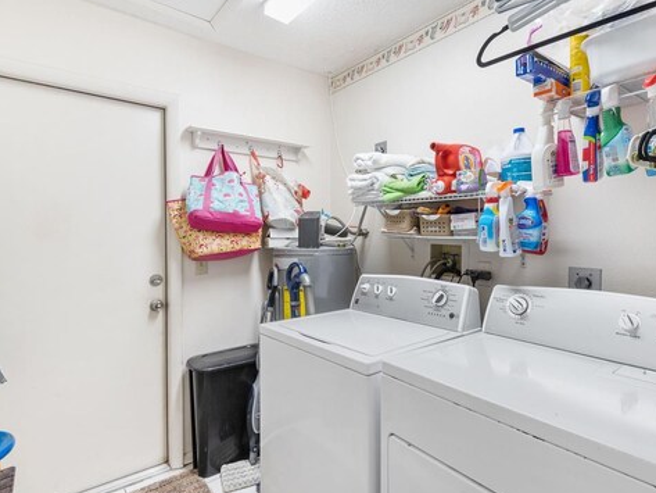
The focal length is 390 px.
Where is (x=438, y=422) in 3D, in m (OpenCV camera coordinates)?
(0.27, 0.42, 0.95)

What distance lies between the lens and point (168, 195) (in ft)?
7.28

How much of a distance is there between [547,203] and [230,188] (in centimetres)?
155

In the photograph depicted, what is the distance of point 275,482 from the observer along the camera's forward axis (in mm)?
1598

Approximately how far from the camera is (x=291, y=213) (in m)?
2.43

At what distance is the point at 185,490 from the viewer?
7.01 ft

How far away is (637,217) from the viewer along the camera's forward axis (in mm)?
1303

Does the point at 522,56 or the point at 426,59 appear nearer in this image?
the point at 522,56

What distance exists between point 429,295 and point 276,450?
0.85m

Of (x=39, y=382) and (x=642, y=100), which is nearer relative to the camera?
(x=642, y=100)

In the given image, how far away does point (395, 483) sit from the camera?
1.07 metres

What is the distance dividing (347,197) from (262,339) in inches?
51.1

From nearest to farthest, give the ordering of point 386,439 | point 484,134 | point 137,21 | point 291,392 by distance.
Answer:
point 386,439, point 291,392, point 484,134, point 137,21

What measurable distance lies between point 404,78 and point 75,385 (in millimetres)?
2359

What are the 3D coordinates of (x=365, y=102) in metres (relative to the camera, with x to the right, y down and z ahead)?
(0.24, -0.93, 2.48)

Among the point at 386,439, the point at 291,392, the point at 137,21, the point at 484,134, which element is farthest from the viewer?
the point at 137,21

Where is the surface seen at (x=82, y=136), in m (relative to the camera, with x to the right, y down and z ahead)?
(-1.22, -0.55, 2.03)

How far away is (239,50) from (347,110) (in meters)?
0.77

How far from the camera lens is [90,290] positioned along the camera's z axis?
2085mm

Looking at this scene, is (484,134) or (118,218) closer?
(484,134)

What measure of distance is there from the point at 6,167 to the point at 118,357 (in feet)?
3.45

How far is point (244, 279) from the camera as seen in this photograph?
249 cm

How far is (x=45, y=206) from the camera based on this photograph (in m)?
1.95
